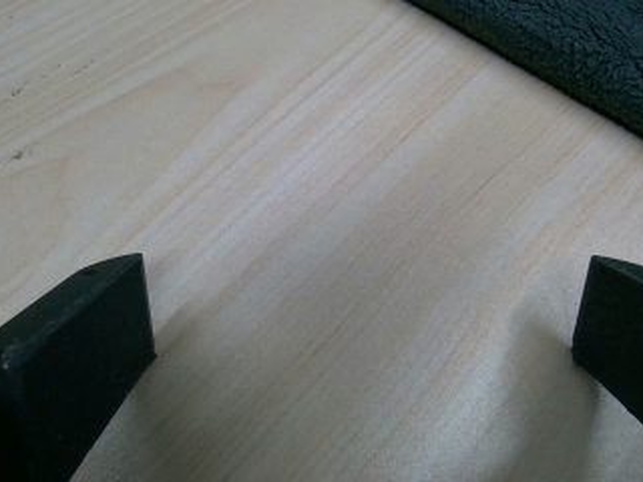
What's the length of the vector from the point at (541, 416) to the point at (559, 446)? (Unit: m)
0.006 meters
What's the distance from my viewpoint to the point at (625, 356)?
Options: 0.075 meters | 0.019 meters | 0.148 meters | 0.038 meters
0.075 meters
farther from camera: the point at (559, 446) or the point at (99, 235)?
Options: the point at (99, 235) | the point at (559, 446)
the point at (99, 235)
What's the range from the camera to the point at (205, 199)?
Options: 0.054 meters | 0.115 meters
0.115 meters
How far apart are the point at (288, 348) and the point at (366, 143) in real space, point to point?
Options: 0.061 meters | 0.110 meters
0.061 meters
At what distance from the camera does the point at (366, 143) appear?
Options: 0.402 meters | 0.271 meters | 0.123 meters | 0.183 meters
0.123 meters
